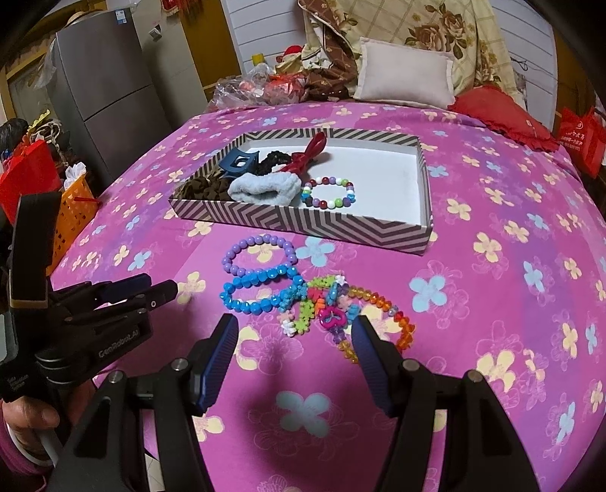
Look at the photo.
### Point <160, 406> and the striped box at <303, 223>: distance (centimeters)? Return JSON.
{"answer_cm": 20.1}

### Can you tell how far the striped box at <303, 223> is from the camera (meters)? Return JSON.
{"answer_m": 0.228}

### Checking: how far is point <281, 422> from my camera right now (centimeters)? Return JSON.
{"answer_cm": 13.2}

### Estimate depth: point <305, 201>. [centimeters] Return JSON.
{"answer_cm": 27.0}

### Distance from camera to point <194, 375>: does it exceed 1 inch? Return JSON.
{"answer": true}

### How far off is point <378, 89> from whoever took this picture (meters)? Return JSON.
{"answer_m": 0.668}

